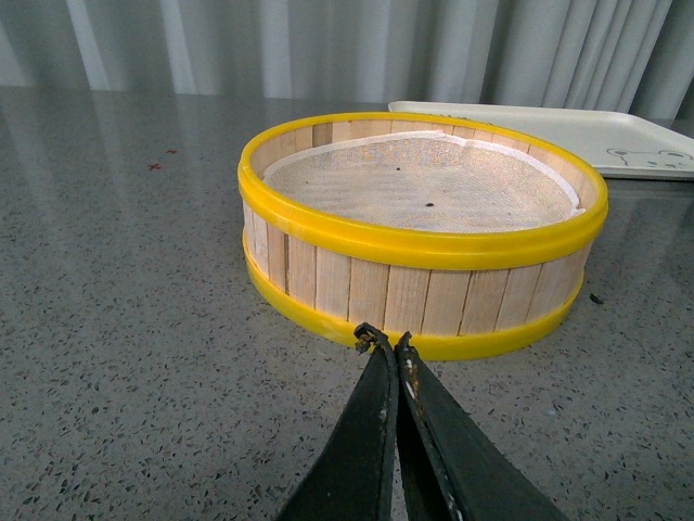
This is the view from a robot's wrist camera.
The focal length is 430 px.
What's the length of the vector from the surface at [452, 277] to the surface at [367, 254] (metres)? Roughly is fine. 0.04 m
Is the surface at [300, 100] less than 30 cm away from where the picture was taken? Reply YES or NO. NO
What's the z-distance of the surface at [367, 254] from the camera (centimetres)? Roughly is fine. 19 cm
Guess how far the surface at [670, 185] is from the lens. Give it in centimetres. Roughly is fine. 45 cm
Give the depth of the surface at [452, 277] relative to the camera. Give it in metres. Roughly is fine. 0.19 m
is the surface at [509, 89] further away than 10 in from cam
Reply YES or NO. YES
